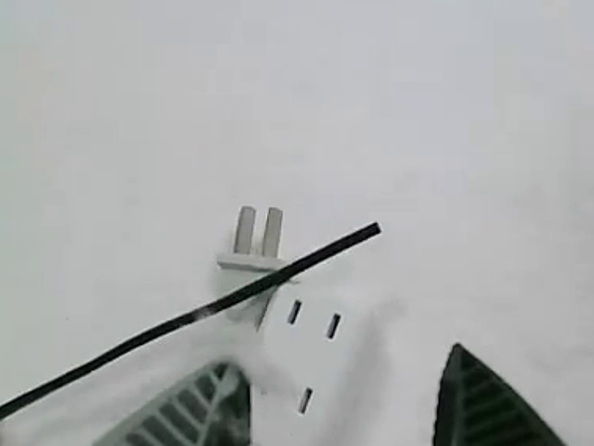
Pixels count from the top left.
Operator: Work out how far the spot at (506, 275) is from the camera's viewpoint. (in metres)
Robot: 0.188
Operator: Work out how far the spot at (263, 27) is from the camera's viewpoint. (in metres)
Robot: 0.219
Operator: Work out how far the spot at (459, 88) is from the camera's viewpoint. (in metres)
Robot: 0.204
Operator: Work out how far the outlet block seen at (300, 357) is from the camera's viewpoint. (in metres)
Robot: 0.177
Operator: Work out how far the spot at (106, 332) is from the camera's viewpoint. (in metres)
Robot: 0.201
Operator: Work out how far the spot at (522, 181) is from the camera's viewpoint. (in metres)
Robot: 0.194
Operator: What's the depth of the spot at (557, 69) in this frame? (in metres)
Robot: 0.201
